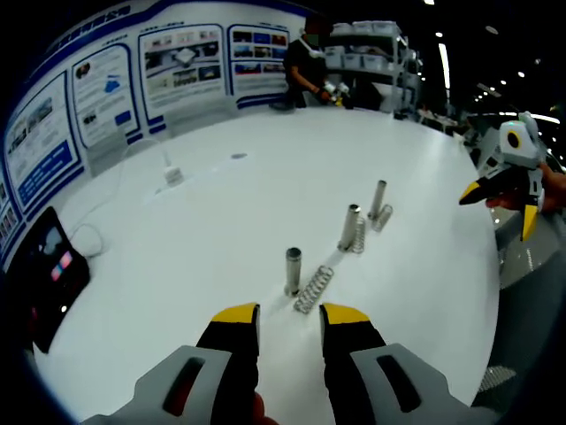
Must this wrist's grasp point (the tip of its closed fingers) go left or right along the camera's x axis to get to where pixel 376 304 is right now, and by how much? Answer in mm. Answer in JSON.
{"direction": "right", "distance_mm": 82}

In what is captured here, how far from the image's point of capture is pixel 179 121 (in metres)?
0.744

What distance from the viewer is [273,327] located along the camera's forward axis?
0.141m

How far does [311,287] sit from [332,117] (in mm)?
964

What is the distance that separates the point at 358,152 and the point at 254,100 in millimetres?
2128

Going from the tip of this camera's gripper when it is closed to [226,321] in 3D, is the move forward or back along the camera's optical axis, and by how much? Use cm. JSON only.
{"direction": "back", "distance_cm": 3.4}

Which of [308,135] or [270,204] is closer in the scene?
[270,204]

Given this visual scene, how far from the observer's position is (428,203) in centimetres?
27.2

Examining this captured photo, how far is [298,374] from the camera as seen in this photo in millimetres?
107

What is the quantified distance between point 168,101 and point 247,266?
202.9 centimetres

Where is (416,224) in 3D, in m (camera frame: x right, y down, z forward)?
(0.195, 0.011, 0.231)

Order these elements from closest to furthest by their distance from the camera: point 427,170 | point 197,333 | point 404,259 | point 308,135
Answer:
point 197,333
point 404,259
point 427,170
point 308,135

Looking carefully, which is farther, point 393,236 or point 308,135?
point 308,135

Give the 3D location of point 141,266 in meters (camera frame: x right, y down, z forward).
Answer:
(-0.187, 0.064, 0.185)

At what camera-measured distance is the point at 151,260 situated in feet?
0.633

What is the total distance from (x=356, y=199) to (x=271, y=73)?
8.186 feet

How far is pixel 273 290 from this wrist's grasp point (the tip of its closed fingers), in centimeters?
5.8

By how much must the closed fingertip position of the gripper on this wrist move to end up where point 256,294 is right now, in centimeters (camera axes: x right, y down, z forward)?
(-3.1, 1.5, 5.1)

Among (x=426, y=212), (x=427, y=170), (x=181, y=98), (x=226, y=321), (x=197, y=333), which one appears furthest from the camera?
(x=181, y=98)

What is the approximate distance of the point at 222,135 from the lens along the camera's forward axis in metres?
0.635

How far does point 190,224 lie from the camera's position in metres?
0.247

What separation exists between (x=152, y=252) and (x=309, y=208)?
230 millimetres

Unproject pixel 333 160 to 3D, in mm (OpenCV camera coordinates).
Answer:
(108, -127, 402)

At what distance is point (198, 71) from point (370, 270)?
7.277ft

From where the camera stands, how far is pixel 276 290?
17.0 cm

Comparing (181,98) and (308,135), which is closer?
(308,135)

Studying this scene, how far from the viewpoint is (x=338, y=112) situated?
104.9 centimetres
